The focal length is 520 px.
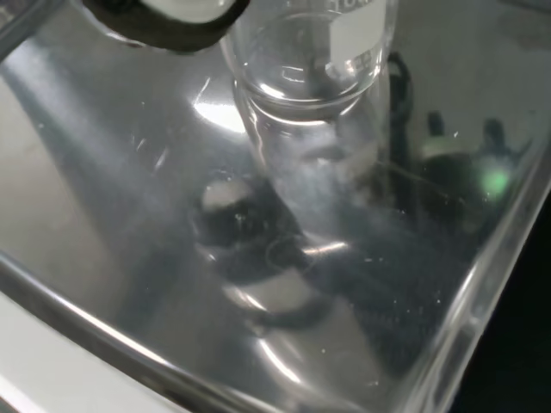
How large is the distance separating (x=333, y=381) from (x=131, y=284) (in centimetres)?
5.5

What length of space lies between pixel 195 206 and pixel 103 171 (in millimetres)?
32

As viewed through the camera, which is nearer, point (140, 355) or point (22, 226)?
point (140, 355)

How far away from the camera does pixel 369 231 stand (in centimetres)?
13.2

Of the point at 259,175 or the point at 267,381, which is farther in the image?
the point at 259,175

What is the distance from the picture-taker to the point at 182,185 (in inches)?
5.79

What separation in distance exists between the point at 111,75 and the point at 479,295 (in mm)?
130

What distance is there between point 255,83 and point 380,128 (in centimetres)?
4.0

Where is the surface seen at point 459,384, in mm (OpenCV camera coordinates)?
(38, 37, 111)

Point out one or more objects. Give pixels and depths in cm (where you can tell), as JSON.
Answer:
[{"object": "pan", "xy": [129, 250], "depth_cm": 13.8}, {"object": "beaker", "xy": [310, 77]}]

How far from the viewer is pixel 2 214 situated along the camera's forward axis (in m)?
0.15

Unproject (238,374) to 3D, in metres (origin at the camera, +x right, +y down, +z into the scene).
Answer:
(-0.009, 0.037, 0.117)

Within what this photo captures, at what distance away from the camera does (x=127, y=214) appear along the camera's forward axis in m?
0.14

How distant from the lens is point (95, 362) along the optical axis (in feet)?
0.45

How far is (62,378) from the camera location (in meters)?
0.14

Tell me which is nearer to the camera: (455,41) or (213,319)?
(213,319)

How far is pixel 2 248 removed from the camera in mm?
141

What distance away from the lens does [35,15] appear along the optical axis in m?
0.19
